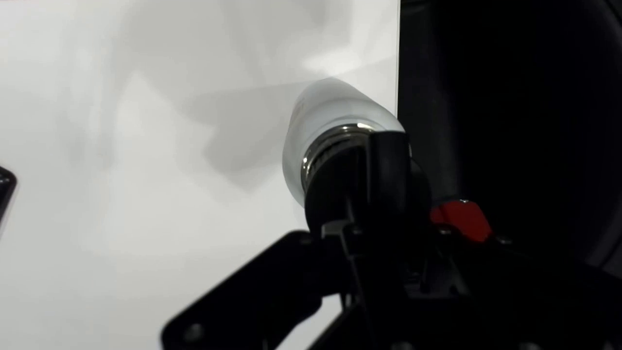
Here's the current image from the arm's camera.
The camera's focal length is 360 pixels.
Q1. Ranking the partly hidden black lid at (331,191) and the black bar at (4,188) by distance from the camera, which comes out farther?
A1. The black bar.

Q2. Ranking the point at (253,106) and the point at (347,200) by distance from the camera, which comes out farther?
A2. The point at (253,106).

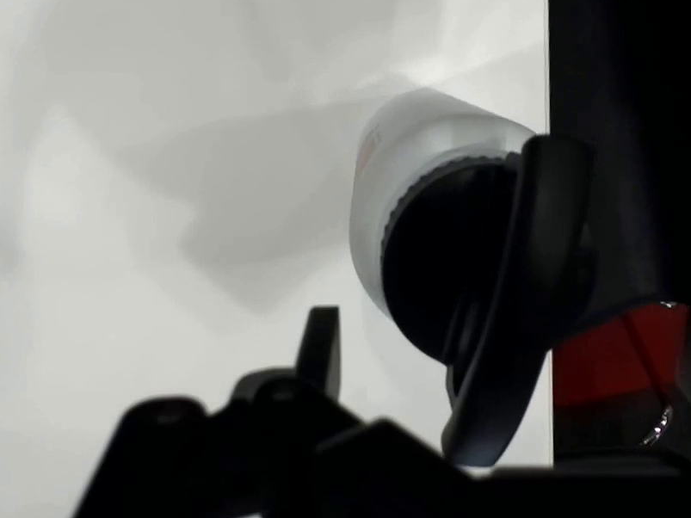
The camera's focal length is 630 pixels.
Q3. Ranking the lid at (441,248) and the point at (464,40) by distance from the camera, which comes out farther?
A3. The point at (464,40).

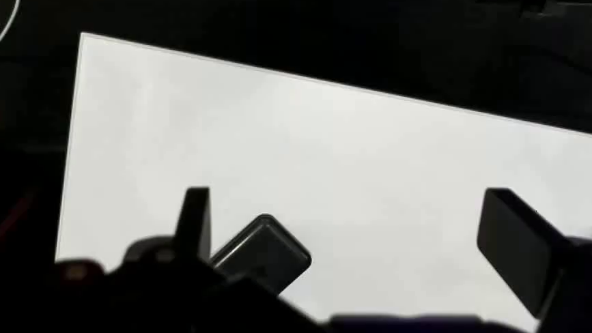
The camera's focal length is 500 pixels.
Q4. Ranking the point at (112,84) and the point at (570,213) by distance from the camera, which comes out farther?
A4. The point at (570,213).

